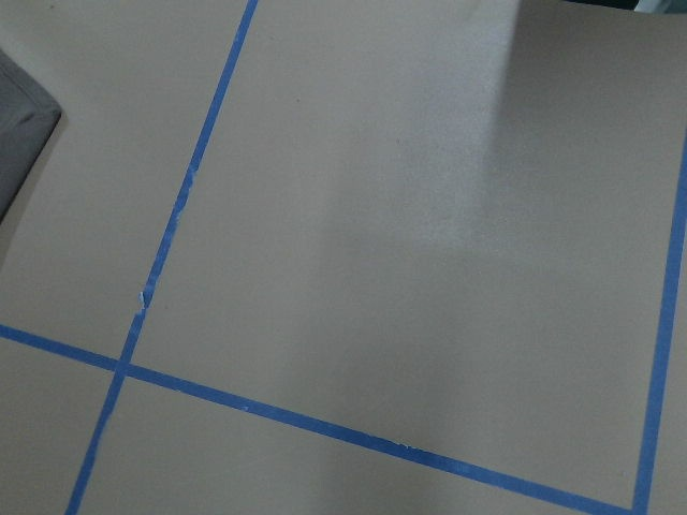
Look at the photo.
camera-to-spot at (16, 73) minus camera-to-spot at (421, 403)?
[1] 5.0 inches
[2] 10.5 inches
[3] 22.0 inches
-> [1] 5.0 inches
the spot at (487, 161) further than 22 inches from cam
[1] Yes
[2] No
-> [2] No
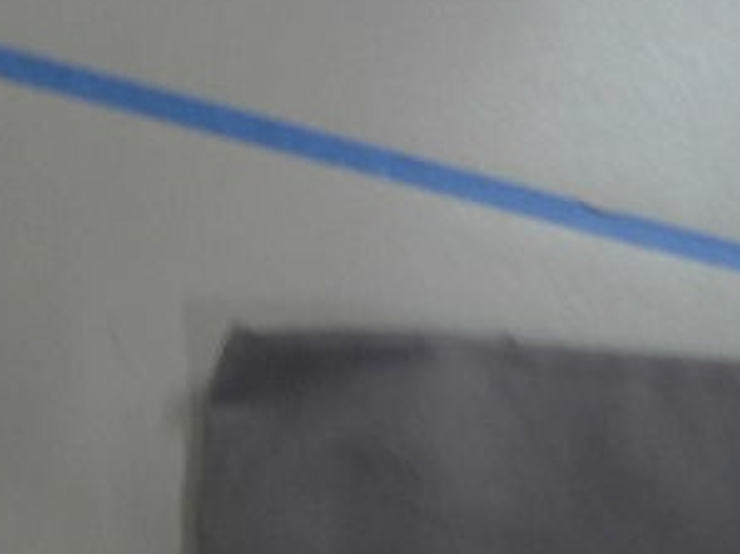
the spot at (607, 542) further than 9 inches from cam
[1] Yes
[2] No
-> [1] Yes
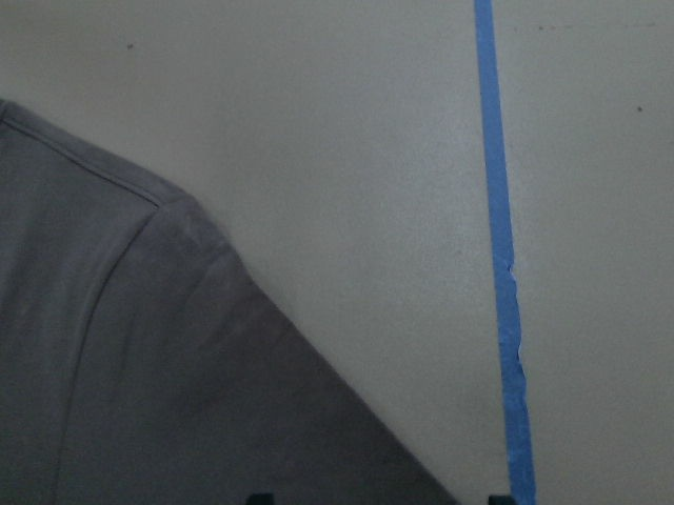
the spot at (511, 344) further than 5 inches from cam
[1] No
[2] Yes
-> [2] Yes
